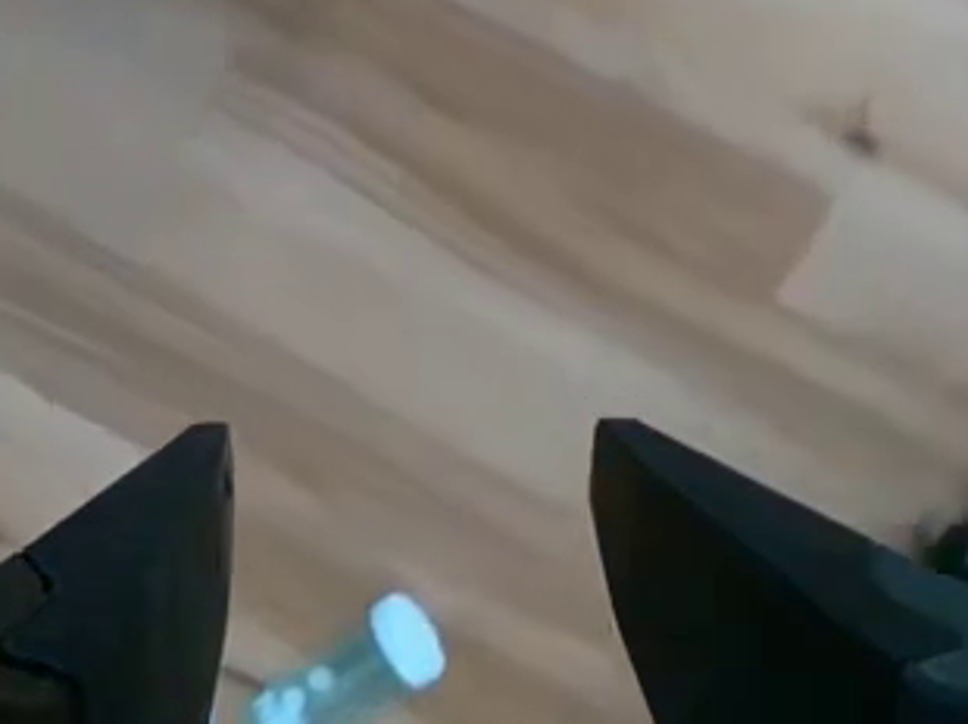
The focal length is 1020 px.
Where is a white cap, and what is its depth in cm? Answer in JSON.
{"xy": [398, 619], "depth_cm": 31.4}
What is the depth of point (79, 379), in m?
0.32
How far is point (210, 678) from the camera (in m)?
0.09
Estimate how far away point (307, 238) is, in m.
0.30
